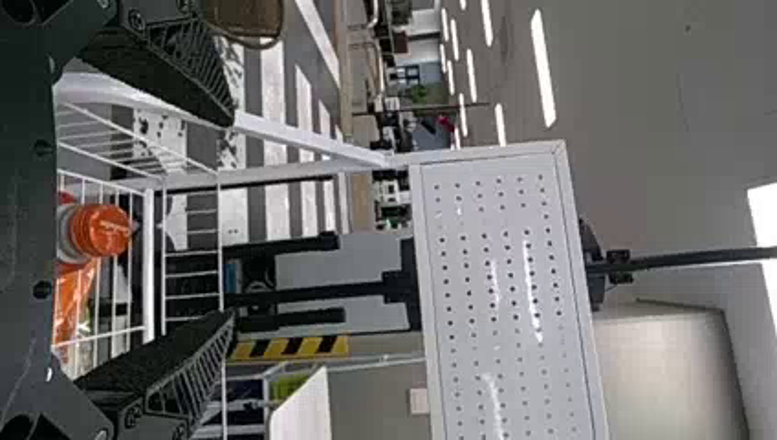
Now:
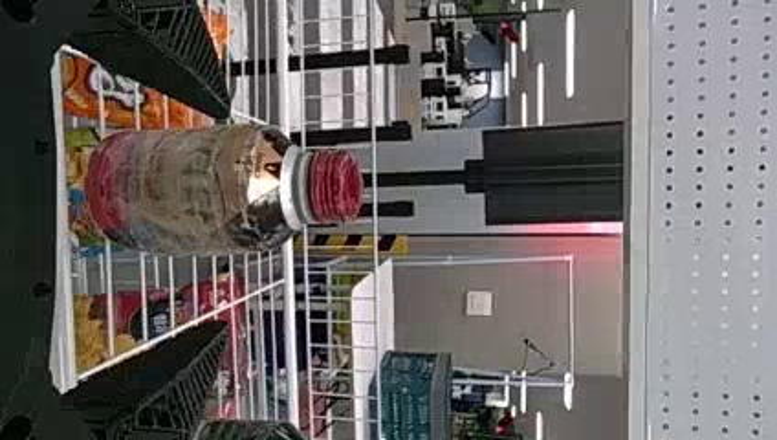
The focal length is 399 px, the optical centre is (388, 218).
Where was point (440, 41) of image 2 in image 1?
[387, 130]
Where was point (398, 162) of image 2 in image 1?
[335, 262]
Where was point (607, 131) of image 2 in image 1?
hidden
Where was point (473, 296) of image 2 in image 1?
[415, 393]
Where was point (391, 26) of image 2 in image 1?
[338, 121]
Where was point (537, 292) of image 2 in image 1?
hidden
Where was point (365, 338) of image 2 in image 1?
out of view
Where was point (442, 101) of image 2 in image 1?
[393, 184]
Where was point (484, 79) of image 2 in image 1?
hidden
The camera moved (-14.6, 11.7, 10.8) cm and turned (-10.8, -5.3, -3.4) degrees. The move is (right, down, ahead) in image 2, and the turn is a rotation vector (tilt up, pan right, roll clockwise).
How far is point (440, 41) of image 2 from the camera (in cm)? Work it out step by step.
Match in image 1: (387, 130)
Lens distortion: small
With the camera's turn undone = (387, 130) rotated by (10.8, 5.3, 3.4) degrees = (433, 47)
Disparity in x = 433 − 440 = -7 px, too small to triangulate
Depth ≈ 883.4 cm
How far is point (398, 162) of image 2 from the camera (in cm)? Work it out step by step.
Match in image 1: (335, 262)
Lens distortion: small
With the camera's turn undone = (335, 262) rotated by (10.8, 5.3, 3.4) degrees = (372, 184)
Disparity in x = 372 − 398 = -26 px
Pixels from centre = 372 − 388 = -16 px
Depth = (focal length × move right − pixels from centre × move ahead) ÷ disparity = (399 × (-14.6) − (-16) × 10.8) ÷ (-26) = (-5825.4 − (-172.8)) ÷ (-26) = -5652.6 ÷ (-26) = 217.4 cm
